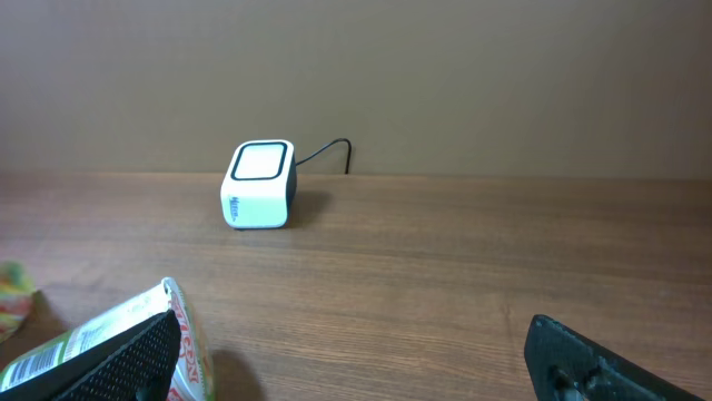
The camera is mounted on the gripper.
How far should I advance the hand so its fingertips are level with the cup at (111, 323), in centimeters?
10.7 centimeters
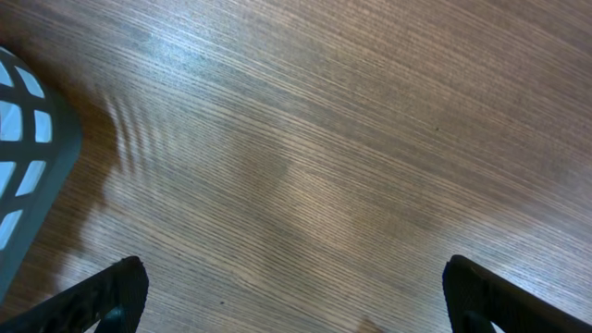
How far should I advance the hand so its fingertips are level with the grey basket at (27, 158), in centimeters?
7.0 centimeters
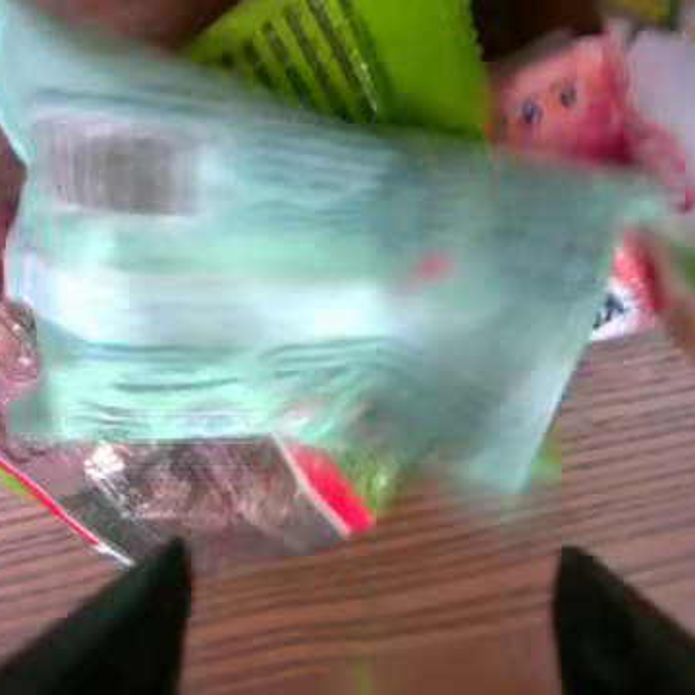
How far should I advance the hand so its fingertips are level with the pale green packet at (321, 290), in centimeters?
3.7 centimeters
